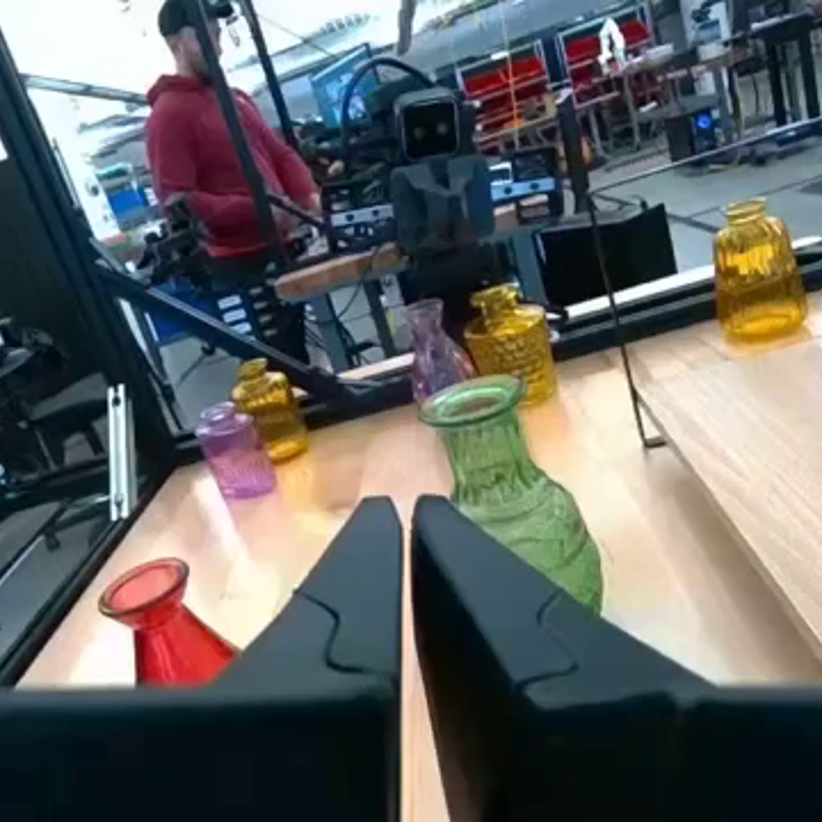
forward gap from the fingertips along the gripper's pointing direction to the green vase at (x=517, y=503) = 19.7 centimetres
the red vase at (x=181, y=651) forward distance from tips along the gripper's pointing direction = 17.7 centimetres
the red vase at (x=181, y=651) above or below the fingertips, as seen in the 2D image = below
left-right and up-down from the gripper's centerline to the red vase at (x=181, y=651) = 7.7 centimetres left, then 16.1 centimetres down
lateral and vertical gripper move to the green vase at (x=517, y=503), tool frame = 7.3 centimetres right, then 9.6 centimetres down
